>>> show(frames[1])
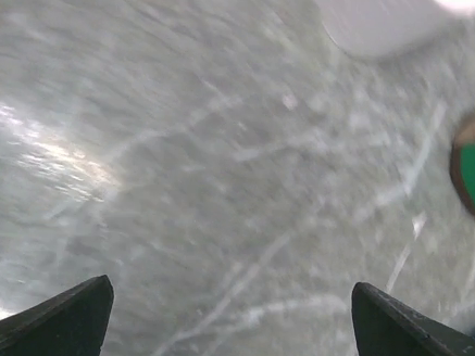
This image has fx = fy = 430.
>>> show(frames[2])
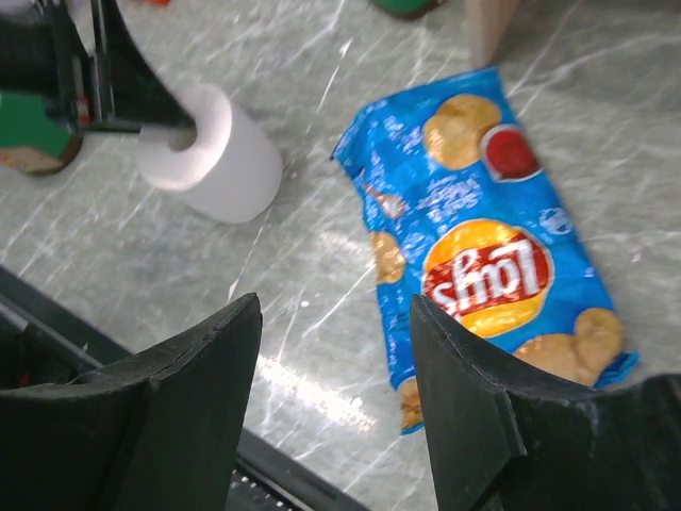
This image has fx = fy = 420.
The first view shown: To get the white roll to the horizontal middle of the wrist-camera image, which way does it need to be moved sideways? left
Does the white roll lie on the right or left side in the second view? left
